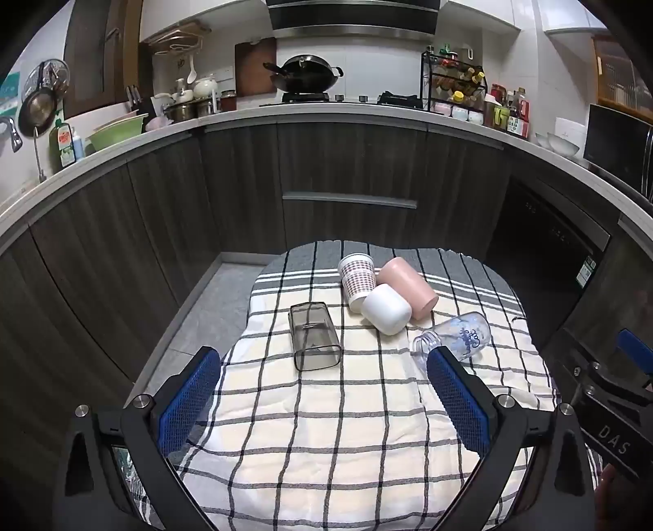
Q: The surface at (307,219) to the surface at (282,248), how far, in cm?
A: 21cm
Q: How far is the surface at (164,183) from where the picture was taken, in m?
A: 0.77m
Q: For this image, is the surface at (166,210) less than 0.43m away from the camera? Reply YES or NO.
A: NO
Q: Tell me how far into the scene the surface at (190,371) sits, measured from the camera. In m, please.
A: 0.08m
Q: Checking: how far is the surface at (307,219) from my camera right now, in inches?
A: 45in
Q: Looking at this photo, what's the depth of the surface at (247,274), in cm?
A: 131cm
